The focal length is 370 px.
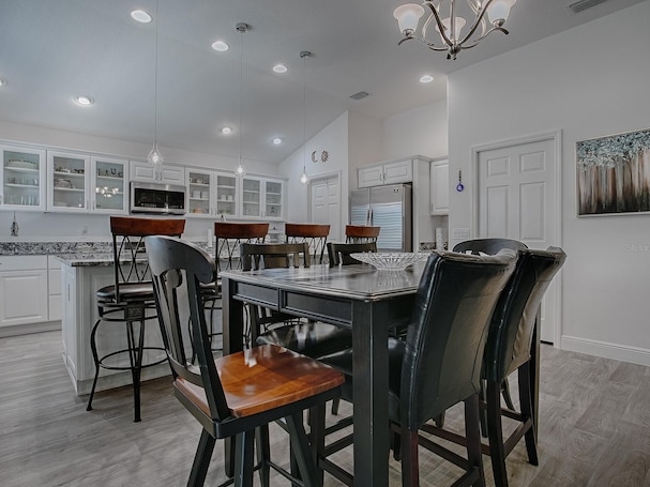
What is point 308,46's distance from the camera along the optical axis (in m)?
3.99

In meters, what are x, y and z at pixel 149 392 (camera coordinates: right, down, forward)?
(-1.18, 1.00, 2.47)

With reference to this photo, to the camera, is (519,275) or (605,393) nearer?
(519,275)

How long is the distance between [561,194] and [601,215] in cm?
38

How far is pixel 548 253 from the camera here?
143 centimetres

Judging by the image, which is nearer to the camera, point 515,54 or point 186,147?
point 515,54

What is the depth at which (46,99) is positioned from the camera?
4311 millimetres

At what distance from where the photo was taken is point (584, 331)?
134 inches

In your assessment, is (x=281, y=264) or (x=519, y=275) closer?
(x=519, y=275)

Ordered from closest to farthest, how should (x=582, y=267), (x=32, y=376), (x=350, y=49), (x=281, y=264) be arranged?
(x=281, y=264) → (x=32, y=376) → (x=582, y=267) → (x=350, y=49)

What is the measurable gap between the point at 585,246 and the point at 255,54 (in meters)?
3.90

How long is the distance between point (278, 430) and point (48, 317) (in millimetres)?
3611

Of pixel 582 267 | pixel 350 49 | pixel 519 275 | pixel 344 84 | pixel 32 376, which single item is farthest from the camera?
pixel 344 84

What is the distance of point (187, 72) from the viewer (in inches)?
170

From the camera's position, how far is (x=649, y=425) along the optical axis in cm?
203

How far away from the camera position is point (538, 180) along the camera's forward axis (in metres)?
3.69

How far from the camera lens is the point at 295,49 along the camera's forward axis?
13.3 ft

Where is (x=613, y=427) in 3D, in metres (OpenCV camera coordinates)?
(1.57, 1.00, 2.00)

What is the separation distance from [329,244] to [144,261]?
1.26m

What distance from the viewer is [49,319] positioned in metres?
4.19

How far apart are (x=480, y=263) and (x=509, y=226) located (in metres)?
3.33

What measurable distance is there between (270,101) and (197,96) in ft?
3.17

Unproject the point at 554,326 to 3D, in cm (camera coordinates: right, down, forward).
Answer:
(224, 82, 360)
